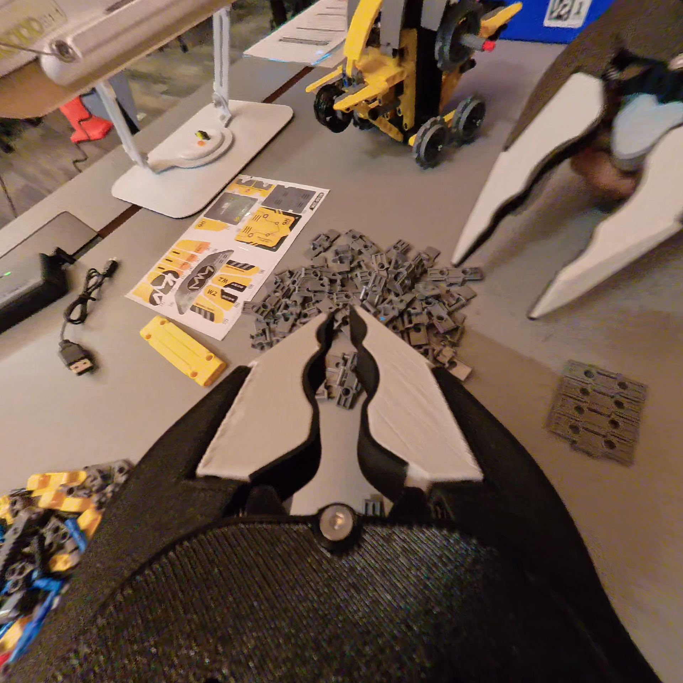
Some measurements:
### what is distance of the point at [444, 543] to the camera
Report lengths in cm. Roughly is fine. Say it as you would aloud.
five centimetres

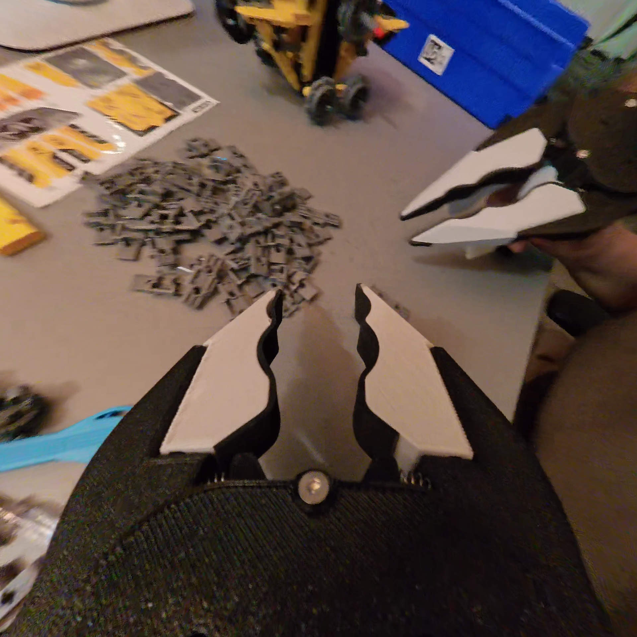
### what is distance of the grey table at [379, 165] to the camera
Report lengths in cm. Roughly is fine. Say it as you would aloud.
twenty-nine centimetres

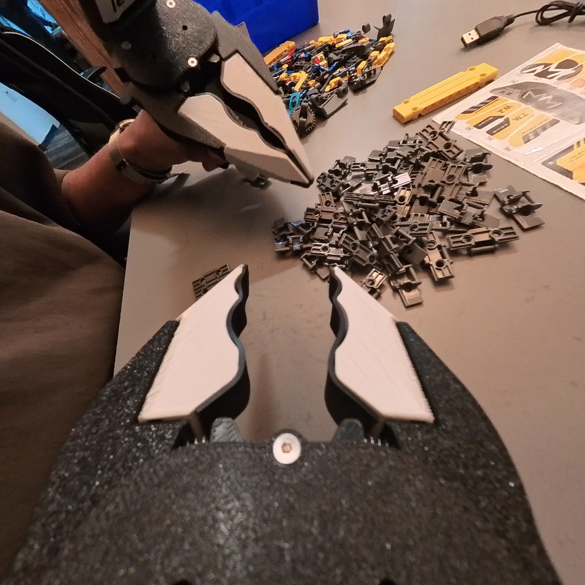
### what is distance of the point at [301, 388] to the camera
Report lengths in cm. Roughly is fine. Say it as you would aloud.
sixteen centimetres

